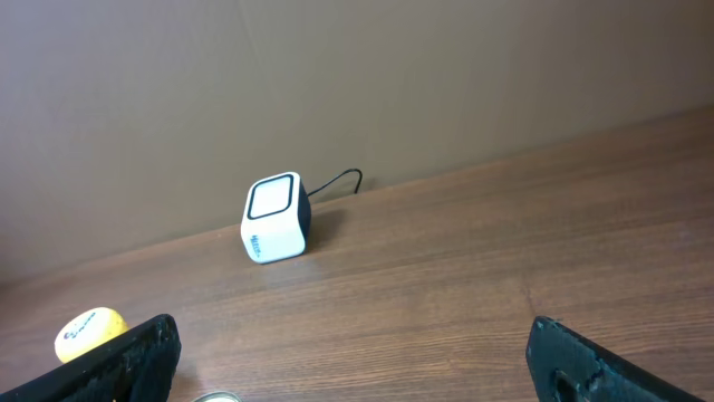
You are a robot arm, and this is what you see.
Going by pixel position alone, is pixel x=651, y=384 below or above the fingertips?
below
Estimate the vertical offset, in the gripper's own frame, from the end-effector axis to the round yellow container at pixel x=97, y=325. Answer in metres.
0.177 metres down
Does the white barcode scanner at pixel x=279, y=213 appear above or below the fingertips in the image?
above
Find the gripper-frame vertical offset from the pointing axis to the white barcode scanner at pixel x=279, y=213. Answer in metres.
0.158 metres down
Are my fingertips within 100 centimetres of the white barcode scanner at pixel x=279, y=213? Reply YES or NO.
YES
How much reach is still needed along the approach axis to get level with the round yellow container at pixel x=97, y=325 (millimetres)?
184 millimetres
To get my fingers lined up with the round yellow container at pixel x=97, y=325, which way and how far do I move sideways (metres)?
0.242 metres to the left
